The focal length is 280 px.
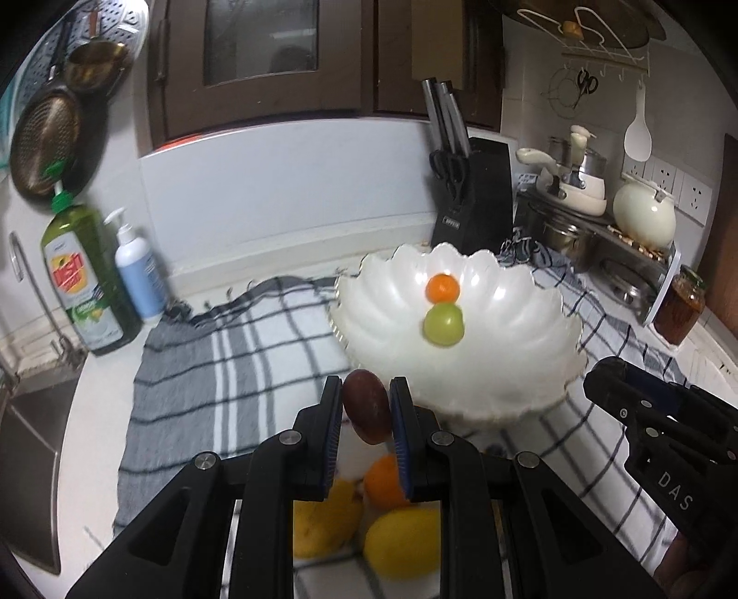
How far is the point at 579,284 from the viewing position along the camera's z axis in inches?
17.22

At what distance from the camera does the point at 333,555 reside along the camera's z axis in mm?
152

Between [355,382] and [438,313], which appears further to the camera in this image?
[438,313]

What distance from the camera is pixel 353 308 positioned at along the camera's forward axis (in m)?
0.32

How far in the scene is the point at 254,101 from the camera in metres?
0.33

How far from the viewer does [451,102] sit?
310mm

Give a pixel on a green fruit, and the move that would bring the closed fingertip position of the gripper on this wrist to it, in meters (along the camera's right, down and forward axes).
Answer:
[443,324], offset (0.085, -0.023, 0.170)

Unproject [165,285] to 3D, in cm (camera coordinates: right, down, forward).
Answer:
(-33.8, -4.7, 39.2)

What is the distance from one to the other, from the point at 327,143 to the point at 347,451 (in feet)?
1.41

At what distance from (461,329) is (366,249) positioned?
28.2 cm

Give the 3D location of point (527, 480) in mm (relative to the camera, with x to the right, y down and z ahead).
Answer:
(40, 41, 53)

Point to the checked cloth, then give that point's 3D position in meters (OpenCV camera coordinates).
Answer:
[240, 350], at (-0.154, 0.046, 0.324)

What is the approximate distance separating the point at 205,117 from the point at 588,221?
71.7cm

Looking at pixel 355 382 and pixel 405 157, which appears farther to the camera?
pixel 405 157

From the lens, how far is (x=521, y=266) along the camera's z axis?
1.149 feet

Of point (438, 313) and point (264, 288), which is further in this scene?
point (264, 288)

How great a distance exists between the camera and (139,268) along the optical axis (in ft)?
1.00

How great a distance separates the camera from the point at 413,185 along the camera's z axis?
1.651 feet

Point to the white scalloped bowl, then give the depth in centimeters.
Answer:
[531,323], 32.8 centimeters

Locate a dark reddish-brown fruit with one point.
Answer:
(367, 406)

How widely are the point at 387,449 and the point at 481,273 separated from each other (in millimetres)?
277
